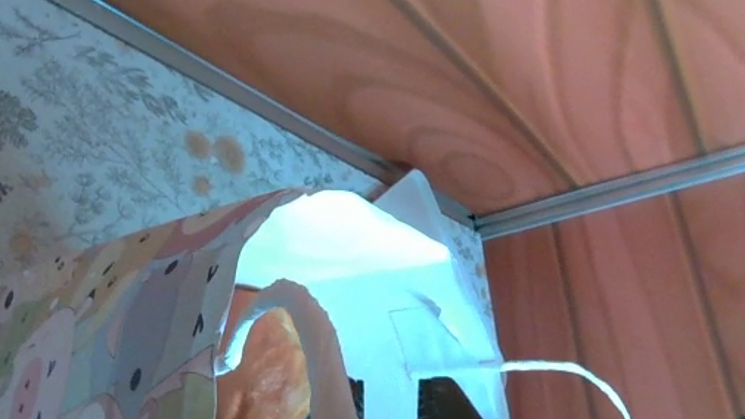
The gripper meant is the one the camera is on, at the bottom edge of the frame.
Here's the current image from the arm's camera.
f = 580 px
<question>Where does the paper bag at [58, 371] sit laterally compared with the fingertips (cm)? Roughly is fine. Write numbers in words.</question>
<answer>Left: eleven centimetres</answer>
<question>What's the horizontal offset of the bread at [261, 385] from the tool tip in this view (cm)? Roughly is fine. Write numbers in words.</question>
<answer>Left: six centimetres</answer>
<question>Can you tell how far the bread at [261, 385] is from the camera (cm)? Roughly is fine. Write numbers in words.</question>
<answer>Twenty-nine centimetres</answer>
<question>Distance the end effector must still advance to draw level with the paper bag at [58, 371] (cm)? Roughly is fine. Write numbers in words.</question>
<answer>Eight centimetres</answer>
